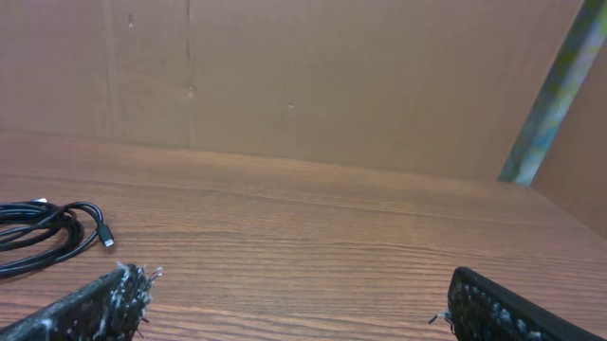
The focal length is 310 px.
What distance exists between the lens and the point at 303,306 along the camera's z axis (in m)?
0.311

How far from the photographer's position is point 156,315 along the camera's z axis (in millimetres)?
281

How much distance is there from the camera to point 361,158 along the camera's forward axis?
64.4 cm

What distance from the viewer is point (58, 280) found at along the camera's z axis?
11.85 inches

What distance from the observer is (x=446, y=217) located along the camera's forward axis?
0.505 meters

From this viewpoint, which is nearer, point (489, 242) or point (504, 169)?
point (489, 242)

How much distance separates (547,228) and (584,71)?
0.317m

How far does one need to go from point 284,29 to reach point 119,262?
43.6 cm

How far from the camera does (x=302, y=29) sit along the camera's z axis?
538 mm

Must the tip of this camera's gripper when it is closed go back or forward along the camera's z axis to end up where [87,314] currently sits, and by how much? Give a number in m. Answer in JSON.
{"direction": "back", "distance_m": 0.027}

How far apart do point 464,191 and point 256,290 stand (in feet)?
1.551

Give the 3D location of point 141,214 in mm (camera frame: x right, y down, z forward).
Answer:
(-213, 62, 412)

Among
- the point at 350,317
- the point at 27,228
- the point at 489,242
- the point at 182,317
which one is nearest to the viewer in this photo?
the point at 182,317

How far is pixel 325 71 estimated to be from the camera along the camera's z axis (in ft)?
1.866

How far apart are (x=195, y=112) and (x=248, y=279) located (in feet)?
1.239

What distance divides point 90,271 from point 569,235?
27.09 inches

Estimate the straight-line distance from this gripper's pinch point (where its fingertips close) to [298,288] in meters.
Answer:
0.255

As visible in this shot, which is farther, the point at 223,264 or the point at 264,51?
the point at 264,51

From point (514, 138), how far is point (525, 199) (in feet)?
0.416

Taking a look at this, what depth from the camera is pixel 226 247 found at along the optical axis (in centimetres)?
37.5

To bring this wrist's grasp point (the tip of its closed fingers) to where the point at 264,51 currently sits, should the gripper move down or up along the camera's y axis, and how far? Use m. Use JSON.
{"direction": "up", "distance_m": 0.246}

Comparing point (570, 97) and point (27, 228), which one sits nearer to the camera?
point (27, 228)

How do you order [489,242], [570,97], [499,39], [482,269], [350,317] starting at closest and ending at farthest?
1. [350,317]
2. [482,269]
3. [489,242]
4. [499,39]
5. [570,97]

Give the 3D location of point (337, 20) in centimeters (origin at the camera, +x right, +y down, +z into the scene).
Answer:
(6.4, -25.9, 53.3)

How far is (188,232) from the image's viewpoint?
38.9 cm

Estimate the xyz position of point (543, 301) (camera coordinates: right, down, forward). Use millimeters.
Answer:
(287, 157, 359)

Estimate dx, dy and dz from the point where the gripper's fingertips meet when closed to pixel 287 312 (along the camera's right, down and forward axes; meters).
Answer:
(-0.012, 0.107, 0.208)
